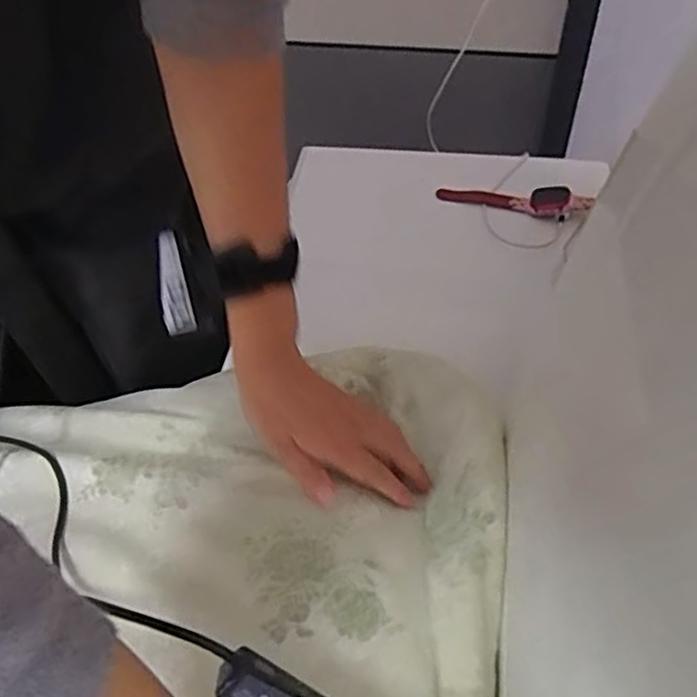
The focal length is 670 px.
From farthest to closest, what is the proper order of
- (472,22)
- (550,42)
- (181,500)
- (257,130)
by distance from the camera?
(550,42)
(472,22)
(181,500)
(257,130)

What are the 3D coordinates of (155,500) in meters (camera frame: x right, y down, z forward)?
(-0.137, 0.109, 0.479)

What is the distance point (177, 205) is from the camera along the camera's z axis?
1.964 ft

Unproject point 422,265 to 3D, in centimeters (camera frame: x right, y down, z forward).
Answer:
(10.9, -11.9, 97.1)

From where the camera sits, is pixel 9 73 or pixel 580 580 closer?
pixel 580 580

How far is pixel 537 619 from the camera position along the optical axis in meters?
0.40

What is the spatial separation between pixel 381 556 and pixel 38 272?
38.7 centimetres

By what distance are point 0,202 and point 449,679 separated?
479 mm

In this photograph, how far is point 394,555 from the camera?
0.44 metres

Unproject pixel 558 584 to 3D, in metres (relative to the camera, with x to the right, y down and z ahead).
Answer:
(0.127, 0.143, 0.397)

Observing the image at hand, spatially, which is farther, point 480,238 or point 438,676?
point 480,238

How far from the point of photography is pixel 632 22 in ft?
3.12

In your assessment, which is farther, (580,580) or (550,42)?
(550,42)

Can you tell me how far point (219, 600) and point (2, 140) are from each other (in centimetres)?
37.5

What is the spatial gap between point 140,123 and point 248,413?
0.26 m

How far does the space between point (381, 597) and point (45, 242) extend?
398mm

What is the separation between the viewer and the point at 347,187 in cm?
99.5

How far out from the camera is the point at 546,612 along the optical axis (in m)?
0.40

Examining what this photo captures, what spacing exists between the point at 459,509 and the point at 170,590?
195 mm

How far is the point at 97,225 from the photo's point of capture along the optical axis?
0.58 meters

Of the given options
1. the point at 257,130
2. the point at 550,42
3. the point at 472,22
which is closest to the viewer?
the point at 257,130

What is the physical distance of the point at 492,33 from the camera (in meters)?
1.07

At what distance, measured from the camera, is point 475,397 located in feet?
1.60
